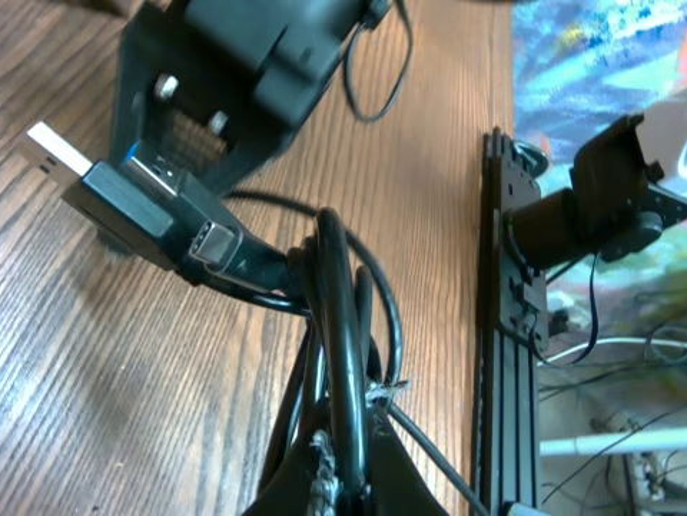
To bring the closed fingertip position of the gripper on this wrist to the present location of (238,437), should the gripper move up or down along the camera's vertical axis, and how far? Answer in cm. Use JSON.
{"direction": "down", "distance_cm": 6.0}

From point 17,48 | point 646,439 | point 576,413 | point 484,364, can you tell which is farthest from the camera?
point 576,413

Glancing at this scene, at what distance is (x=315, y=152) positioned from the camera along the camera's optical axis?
13.93 inches

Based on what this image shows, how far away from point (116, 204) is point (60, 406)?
14.9cm

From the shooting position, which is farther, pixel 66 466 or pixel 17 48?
pixel 17 48

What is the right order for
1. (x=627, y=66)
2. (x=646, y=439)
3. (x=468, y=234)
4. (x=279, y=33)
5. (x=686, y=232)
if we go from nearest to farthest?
(x=279, y=33) → (x=468, y=234) → (x=627, y=66) → (x=686, y=232) → (x=646, y=439)

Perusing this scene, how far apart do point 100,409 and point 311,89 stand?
169 millimetres

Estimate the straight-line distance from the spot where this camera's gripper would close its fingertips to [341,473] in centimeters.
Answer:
2.7

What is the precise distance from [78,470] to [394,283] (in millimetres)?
230

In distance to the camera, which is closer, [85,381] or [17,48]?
[85,381]

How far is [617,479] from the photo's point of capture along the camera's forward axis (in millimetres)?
2029

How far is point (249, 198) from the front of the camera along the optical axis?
0.303 meters

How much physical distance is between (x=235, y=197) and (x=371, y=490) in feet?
0.839

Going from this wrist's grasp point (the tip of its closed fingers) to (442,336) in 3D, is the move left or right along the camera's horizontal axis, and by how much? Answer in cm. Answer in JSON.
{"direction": "right", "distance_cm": 7.8}

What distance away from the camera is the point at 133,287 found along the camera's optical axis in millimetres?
240

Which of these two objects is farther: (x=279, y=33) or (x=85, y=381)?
(x=85, y=381)

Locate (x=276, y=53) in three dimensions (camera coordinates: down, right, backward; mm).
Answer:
(-64, -21, -145)

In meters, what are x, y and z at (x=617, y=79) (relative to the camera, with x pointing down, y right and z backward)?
(-0.349, 0.536, -0.887)

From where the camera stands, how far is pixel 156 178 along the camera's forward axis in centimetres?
10.7

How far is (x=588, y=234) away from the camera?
0.352 m

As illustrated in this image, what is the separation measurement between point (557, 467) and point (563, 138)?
4.573 ft

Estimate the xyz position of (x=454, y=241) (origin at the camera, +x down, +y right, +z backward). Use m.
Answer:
(-0.015, 0.102, -0.425)

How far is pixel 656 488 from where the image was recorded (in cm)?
219.0

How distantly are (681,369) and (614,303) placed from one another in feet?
1.488

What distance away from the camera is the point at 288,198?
32.3 centimetres

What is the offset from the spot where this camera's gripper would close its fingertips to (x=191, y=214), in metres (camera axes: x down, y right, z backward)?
(-0.044, -0.038, -0.016)

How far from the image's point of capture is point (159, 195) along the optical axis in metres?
0.108
